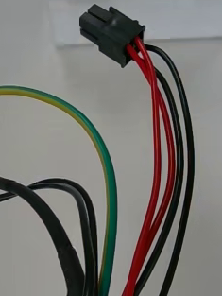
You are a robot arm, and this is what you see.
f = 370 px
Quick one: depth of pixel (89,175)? 424 mm.
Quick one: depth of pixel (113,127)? 458 mm.
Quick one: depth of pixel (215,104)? 475 mm.
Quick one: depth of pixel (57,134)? 454 mm.
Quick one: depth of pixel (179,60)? 514 mm.
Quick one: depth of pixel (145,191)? 412 mm.
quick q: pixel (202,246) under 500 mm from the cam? Yes.
